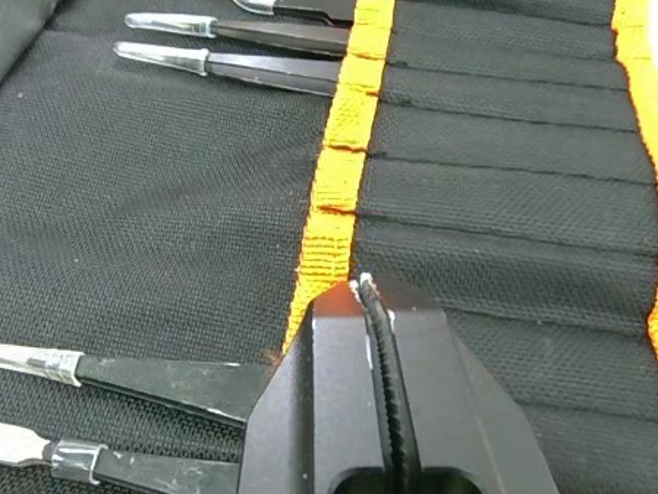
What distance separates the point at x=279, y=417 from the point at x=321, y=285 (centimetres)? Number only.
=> 4.8
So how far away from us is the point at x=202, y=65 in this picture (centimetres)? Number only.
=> 14.5
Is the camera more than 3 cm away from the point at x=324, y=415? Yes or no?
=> Yes.
